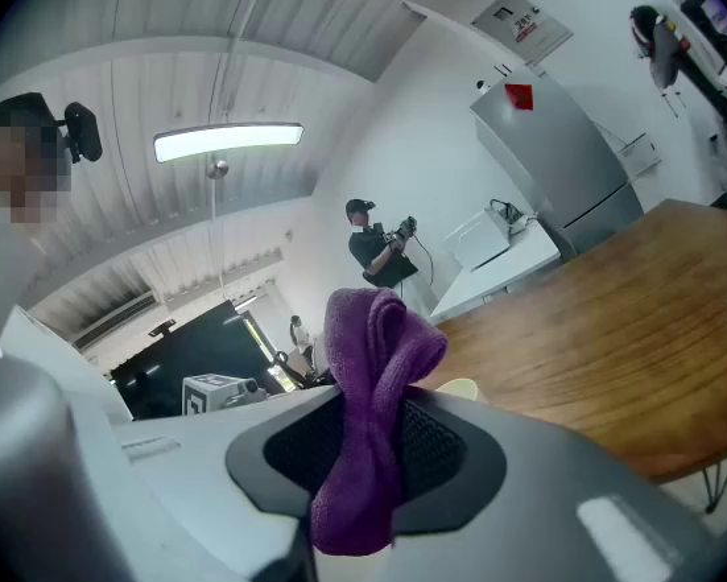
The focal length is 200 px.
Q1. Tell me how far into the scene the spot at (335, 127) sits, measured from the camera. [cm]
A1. 186.8 centimetres

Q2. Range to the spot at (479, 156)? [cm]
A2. 127.7 centimetres

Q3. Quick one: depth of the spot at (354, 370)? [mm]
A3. 104 millimetres

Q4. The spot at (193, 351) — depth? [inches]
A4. 52.8 inches

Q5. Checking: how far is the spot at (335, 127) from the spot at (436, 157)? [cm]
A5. 122.3 centimetres

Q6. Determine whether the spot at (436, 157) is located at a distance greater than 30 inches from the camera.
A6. Yes

